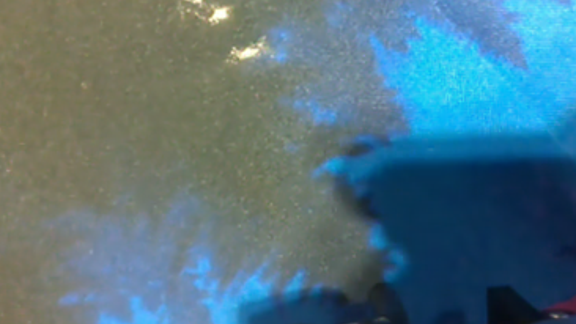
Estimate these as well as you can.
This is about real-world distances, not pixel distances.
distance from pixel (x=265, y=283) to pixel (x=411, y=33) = 9.2 cm
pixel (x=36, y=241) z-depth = 22.8 cm
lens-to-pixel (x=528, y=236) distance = 22.6 cm
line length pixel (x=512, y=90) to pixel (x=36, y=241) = 15.6 cm
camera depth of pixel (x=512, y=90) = 22.1 cm
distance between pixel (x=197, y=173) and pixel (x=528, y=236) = 10.7 cm
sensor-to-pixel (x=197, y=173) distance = 22.5 cm
